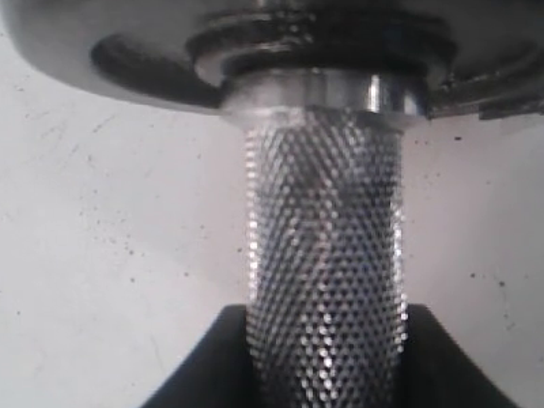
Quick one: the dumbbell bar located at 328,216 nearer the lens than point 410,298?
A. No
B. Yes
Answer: B
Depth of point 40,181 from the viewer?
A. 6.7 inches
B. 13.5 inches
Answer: A
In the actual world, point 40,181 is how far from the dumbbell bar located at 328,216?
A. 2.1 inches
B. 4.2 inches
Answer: B
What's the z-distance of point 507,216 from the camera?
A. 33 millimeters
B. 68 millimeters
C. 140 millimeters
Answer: C
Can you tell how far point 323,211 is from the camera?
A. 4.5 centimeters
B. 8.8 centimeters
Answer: B
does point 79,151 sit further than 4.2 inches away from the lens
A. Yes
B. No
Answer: A
